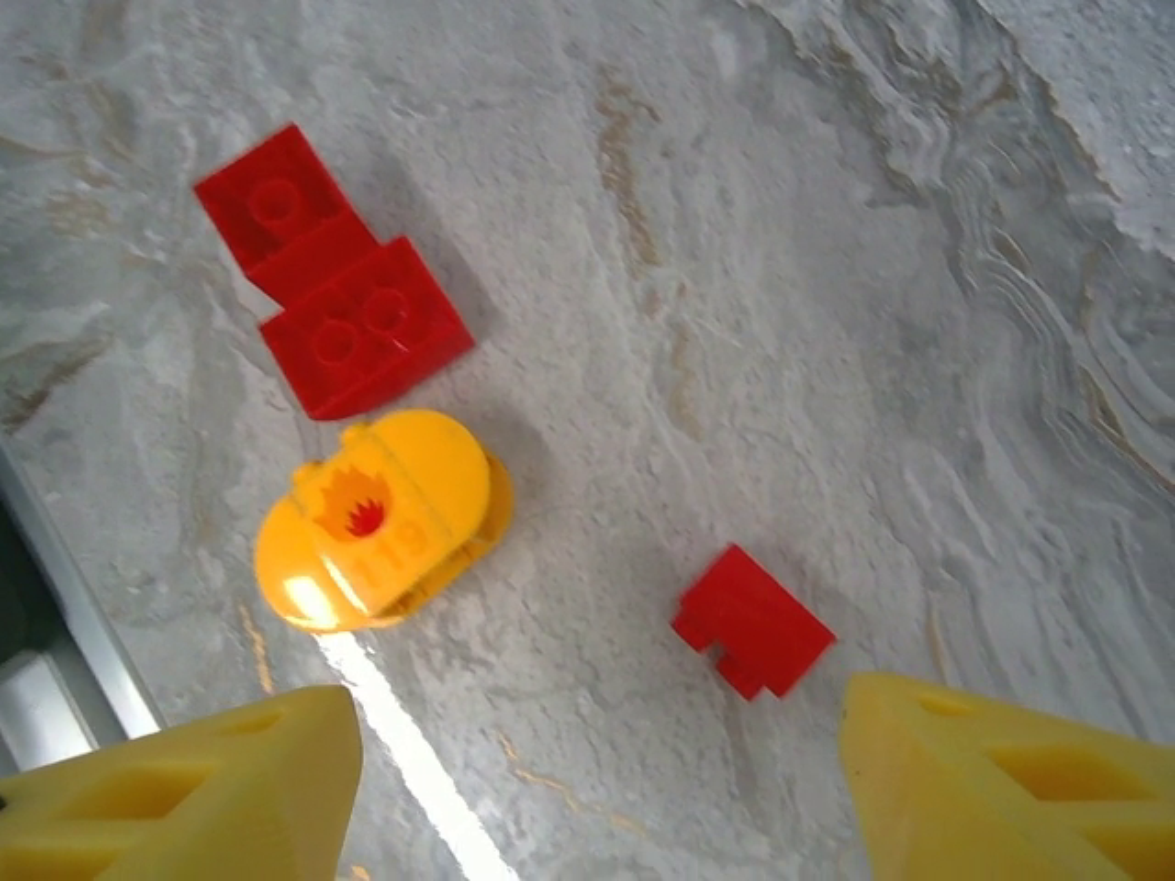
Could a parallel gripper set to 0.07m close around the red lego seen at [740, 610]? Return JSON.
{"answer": true}

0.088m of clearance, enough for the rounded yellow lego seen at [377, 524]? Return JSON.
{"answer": true}

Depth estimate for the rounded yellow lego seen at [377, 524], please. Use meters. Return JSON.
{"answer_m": 0.172}

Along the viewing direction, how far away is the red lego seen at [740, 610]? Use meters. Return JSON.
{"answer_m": 0.164}

